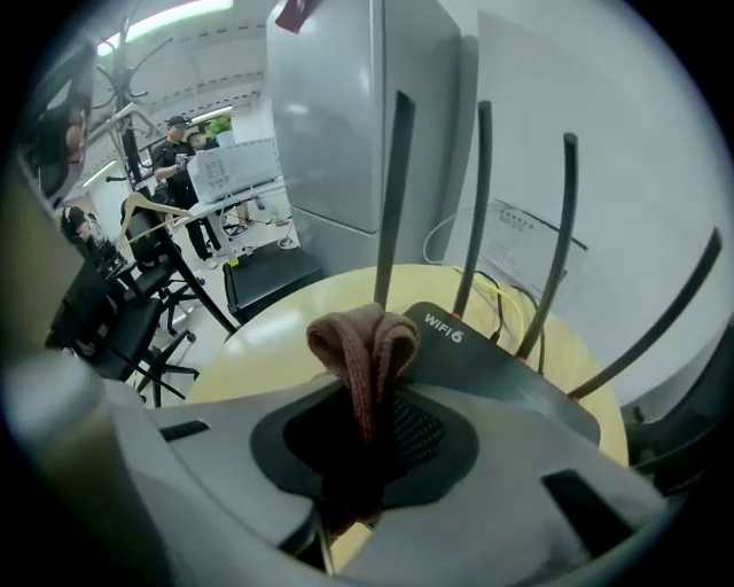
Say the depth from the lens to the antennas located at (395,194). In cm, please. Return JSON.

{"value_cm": 9.8}

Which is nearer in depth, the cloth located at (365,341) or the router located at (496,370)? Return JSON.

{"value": "cloth"}

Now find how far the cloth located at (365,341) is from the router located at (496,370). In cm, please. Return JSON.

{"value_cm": 11.8}

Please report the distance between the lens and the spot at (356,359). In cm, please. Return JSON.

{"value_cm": 8.5}

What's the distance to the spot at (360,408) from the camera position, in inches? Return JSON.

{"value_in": 3.2}

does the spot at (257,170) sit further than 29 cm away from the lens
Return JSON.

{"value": true}

